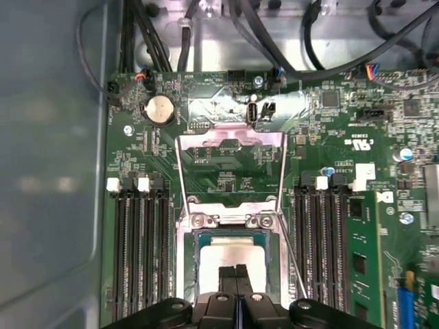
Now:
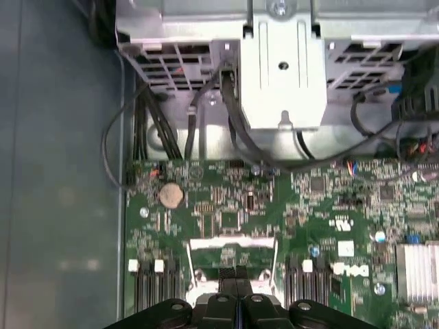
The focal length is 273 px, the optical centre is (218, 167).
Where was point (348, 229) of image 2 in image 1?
[368, 148]
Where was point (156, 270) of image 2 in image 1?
[141, 190]
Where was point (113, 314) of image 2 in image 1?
[88, 244]
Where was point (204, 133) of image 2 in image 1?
[200, 49]
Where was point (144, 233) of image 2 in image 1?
[128, 155]
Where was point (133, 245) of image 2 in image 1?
[115, 168]
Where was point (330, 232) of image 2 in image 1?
[347, 153]
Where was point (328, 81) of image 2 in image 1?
out of view
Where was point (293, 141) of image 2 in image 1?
[300, 56]
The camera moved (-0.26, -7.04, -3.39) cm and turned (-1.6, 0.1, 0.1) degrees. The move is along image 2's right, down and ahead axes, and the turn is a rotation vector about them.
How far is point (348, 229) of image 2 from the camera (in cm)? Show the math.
Match in image 1: (368, 148)
Lens distortion: small
Without the rotation = (368, 148) rotated by (1.6, -0.1, -0.1) degrees = (368, 140)
Parallax in y = 140 - 229 = -89 px
Pixels from centre = 140 - 167 = -27 px
Depth = (focal length * move down - pixels from centre * move ahead) / parallax = (273 * (-7.04) - (-27) * (-3.39)) / (-89) = (-1921.92 - 91.53) / (-89) = -2013.45 / (-89) = 22.6 cm
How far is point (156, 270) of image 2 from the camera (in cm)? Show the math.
Match in image 1: (141, 190)
Lens distortion: small
Without the rotation = (141, 190) rotated by (1.6, -0.1, -0.1) degrees = (141, 182)
Parallax in y = 182 - 270 = -88 px
Pixels from centre = 182 - 167 = 15 px
Depth = (focal length * move down - pixels from centre * move ahead) / parallax = (273 * (-7.04) - 15 * (-3.39)) / (-88) = (-1921.92 - (-50.85)) / (-88) = -1871.07 / (-88) = 21.3 cm
